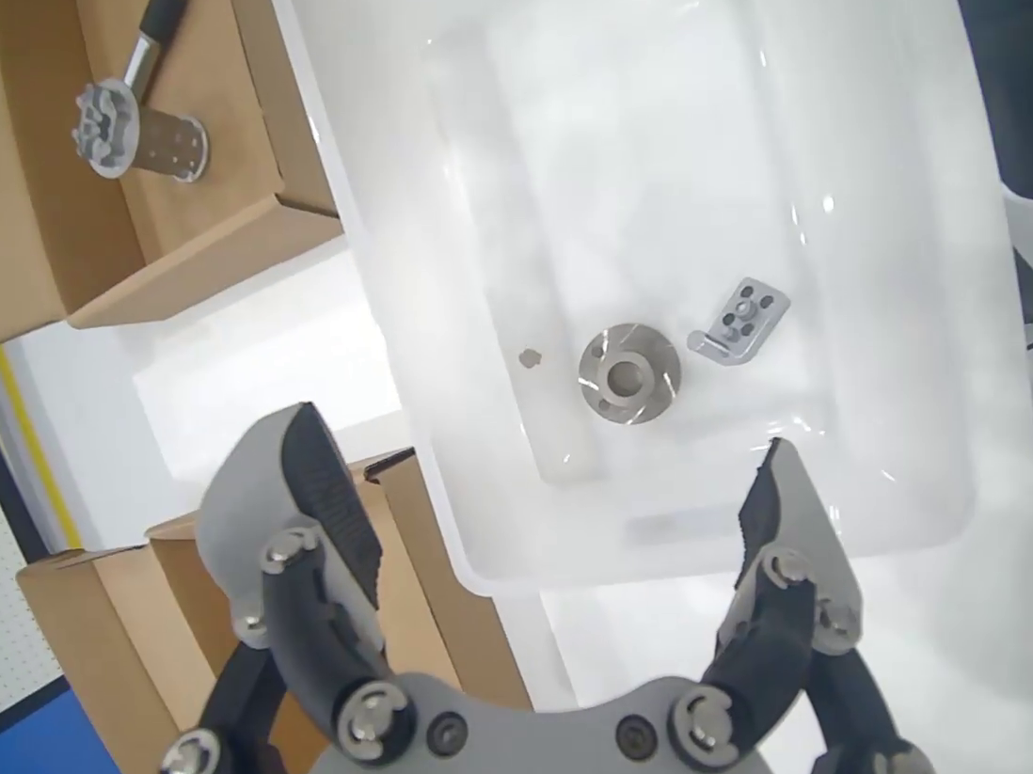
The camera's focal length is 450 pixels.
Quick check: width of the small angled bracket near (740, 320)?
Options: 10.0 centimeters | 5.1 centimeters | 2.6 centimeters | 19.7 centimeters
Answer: 2.6 centimeters
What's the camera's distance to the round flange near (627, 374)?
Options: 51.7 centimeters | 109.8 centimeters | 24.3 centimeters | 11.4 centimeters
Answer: 24.3 centimeters
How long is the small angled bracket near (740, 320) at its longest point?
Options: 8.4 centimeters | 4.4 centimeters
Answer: 4.4 centimeters
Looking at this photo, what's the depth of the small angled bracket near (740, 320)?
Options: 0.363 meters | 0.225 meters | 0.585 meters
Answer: 0.225 meters
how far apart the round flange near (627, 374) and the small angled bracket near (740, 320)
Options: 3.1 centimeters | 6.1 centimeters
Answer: 6.1 centimeters
